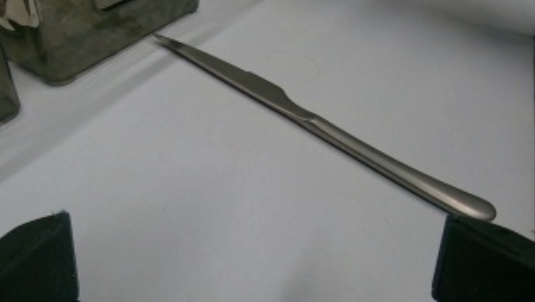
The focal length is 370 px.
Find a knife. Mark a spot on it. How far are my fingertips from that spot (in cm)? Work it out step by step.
Where the fingertips would meet: at (253, 226), depth ≈ 11.4 cm
Knife: at (337, 134), depth ≈ 21.4 cm
Forward = object depth - fingertip depth = 21.4 - 11.4 = 10.0 cm
Right of the fingertips ≈ 5.8 cm
Down from the fingertips ≈ -4.7 cm
Total distance = √(forward² + right² + down²) = √(10.0² + 5.8² + (-4.7)²) = 12.5 cm
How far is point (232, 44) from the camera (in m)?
0.273
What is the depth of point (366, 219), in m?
0.182
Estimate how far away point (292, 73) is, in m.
0.259
